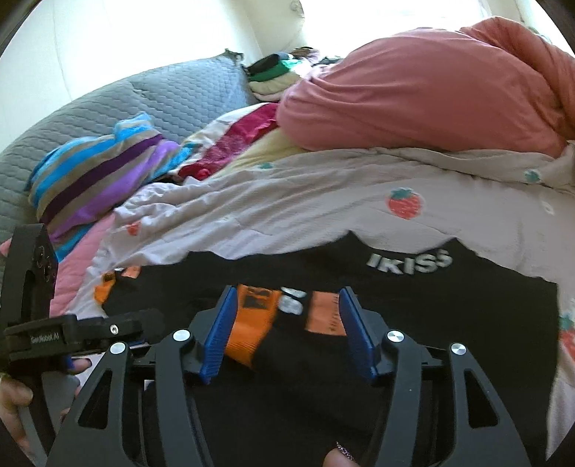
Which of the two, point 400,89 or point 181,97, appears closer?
point 400,89

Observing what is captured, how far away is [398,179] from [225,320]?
364mm

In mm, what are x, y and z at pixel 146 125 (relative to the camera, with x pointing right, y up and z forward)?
(-569, 437, 714)

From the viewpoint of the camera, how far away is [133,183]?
1.869 feet

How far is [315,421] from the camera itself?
0.127 m

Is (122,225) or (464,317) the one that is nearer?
(464,317)

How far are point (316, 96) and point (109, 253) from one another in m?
0.615

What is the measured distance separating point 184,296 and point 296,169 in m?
0.326

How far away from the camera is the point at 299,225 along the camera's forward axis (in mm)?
340

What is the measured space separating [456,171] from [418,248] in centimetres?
20.6

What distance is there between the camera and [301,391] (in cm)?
14.4

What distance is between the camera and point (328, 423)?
12.4 cm

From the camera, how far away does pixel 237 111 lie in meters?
0.945

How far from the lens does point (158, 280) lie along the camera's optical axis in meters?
0.329

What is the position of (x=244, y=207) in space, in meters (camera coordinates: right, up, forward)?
(-0.079, 0.049, 0.414)

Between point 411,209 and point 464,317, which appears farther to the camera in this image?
point 411,209

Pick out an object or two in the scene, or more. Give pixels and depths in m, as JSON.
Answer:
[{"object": "grey quilted headboard cushion", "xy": [116, 103], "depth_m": 0.677}, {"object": "orange cuff", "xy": [253, 325], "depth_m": 0.206}, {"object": "bulky salmon-pink duvet", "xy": [420, 99], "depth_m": 0.294}]

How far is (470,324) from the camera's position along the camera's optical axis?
141 millimetres
